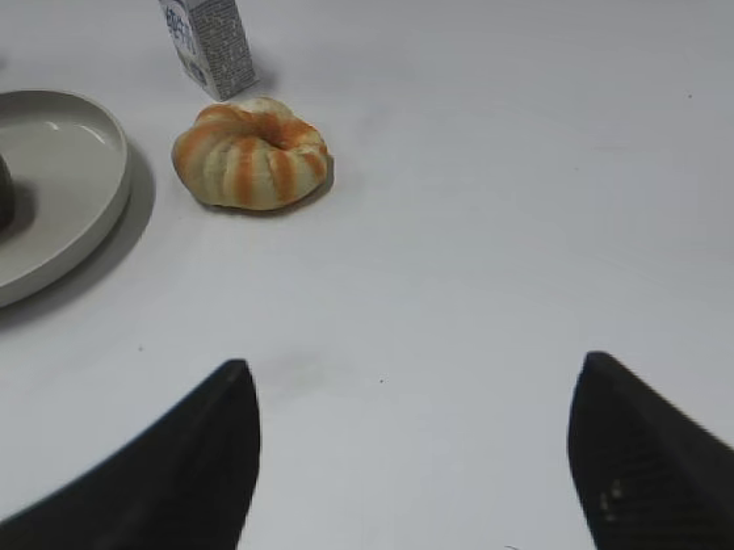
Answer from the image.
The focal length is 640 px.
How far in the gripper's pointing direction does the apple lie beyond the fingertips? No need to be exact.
About 329 millimeters along the axis.
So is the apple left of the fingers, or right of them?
I'd say left.
